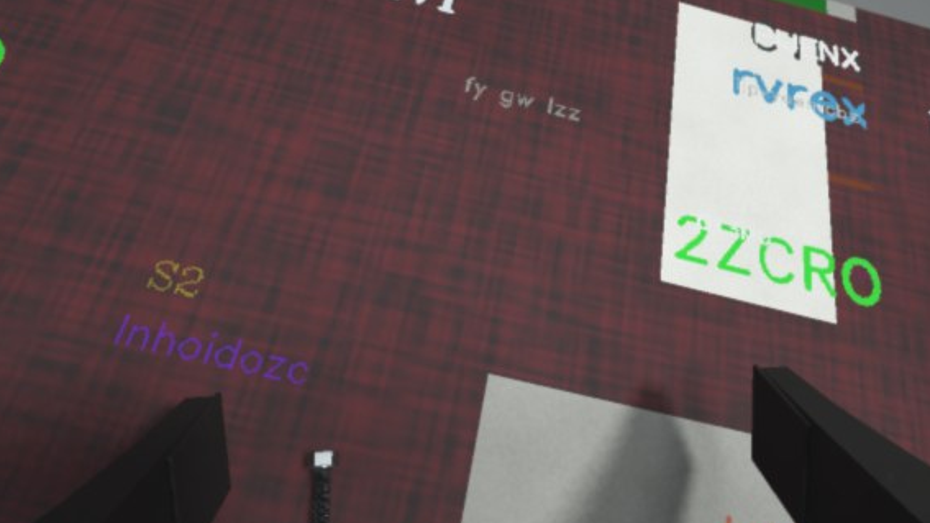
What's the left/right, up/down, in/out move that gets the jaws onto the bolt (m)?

Left 0.028 m, then down 0.014 m, then forward 0.001 m.

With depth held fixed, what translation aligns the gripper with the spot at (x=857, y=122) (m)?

Right 0.095 m, then up 0.042 m.

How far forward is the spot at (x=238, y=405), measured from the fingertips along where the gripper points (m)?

Roughly 0.012 m.

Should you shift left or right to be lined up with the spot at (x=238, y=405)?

Left.

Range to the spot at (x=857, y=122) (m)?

Roughly 0.192 m.

